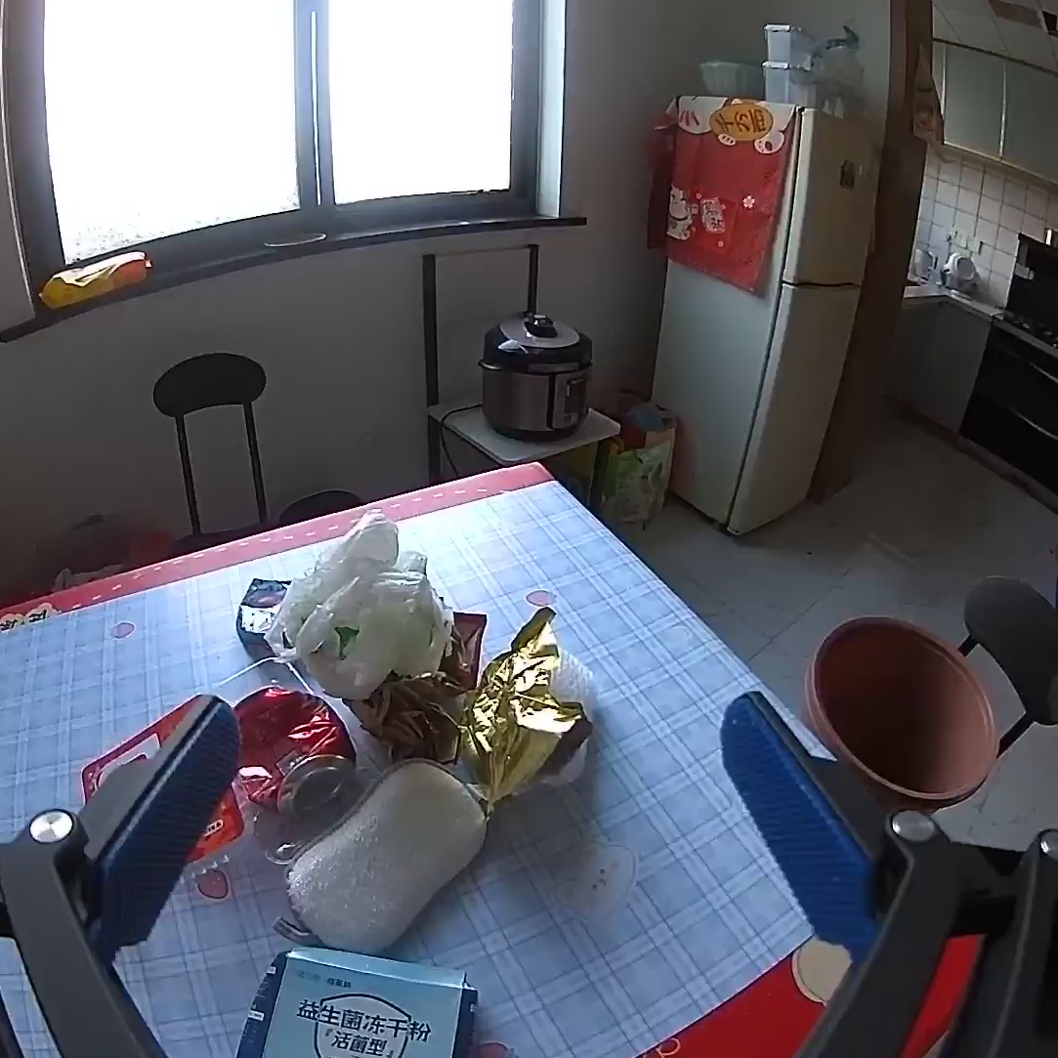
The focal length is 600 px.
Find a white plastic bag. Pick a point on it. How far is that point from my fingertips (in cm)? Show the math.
Where the fingertips would meet: at (481, 692), depth ≈ 13.1 cm
White plastic bag: at (360, 618), depth ≈ 40.9 cm
Ahead = object depth − fingertip depth = 40.9 − 13.1 = 27.8 cm
Right of the fingertips ≈ -8.4 cm
Down from the fingertips ≈ 2.3 cm
Total distance = √(ahead² + right² + down²) = √(27.8² + (-8.4)² + 2.3²) = 29.1 cm
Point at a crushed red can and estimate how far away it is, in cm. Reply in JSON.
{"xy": [295, 746], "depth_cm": 42.7}
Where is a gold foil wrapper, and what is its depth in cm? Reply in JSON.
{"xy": [512, 720], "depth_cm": 39.9}
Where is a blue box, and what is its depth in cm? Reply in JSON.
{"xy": [349, 1042], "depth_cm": 25.2}
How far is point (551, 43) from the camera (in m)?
1.309
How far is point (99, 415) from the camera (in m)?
1.151
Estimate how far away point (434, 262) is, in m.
1.462
